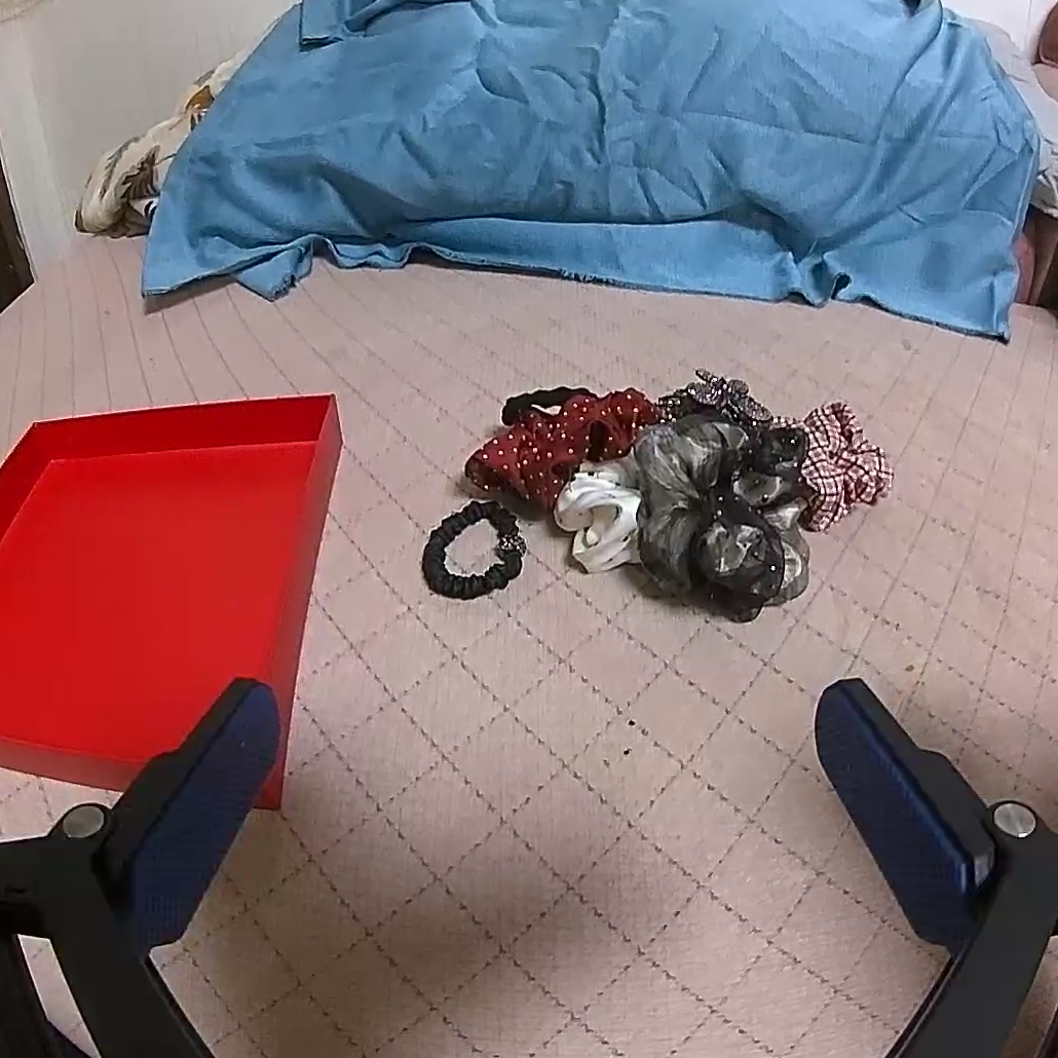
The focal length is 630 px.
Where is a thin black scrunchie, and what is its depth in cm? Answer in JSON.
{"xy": [451, 583], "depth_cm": 29.2}
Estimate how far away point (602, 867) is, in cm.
19.7
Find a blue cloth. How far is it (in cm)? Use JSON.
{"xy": [719, 115], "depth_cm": 49.8}
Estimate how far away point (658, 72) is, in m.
0.485
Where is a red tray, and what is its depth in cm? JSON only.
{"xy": [131, 565], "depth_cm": 28.4}
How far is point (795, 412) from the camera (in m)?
0.412
